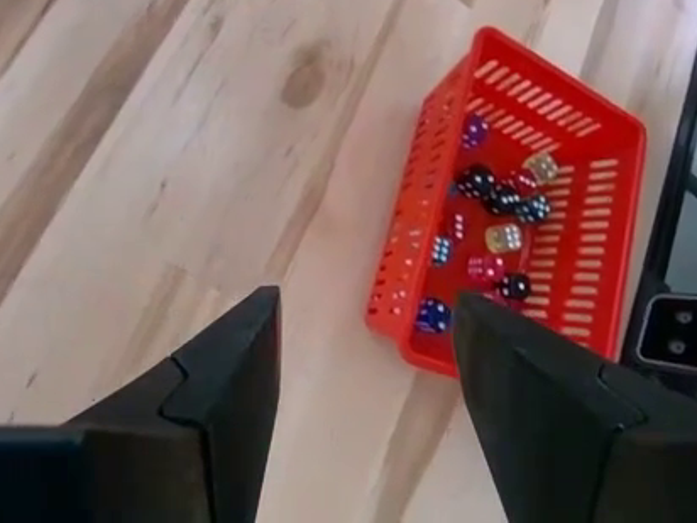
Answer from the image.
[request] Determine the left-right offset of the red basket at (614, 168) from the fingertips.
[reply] Right by 5.7 inches.
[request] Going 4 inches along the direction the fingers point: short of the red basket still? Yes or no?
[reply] Yes.
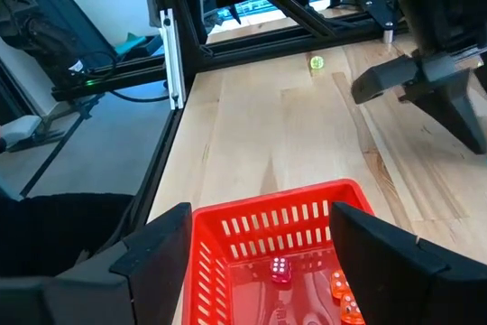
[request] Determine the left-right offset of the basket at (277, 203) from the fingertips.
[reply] Right by 0.6 inches.
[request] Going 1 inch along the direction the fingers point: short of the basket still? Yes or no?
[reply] Yes.
